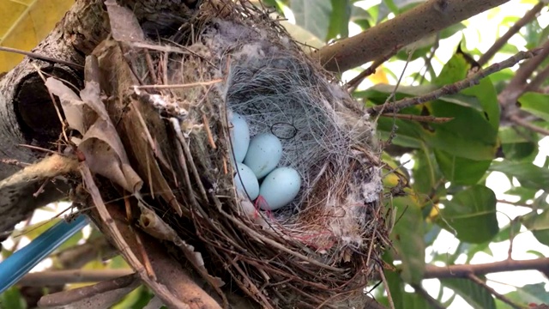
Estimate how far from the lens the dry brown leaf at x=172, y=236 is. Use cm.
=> 37.0
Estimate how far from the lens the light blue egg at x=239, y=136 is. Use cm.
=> 48.9
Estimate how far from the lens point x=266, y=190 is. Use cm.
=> 50.6
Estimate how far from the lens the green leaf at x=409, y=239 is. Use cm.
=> 57.1
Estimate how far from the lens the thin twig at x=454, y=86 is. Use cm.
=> 49.6
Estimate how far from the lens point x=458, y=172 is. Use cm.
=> 62.6
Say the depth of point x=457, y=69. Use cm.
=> 58.1
